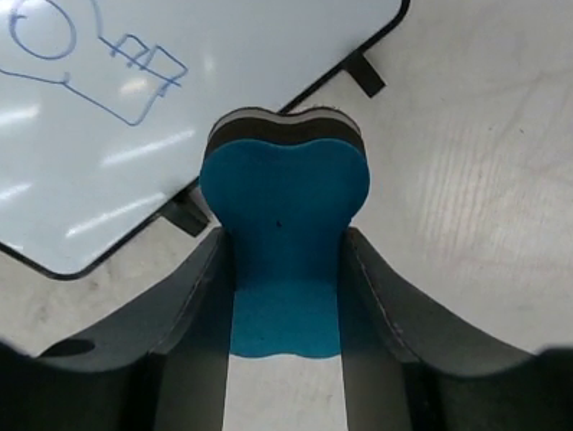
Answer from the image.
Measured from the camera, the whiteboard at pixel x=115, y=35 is 12 inches away.
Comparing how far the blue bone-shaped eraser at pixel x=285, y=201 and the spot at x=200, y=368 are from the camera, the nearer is the spot at x=200, y=368.
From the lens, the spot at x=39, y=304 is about 17 inches away.
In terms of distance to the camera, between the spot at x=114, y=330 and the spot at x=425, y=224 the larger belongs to the spot at x=425, y=224.
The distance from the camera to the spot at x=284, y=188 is 5 inches.
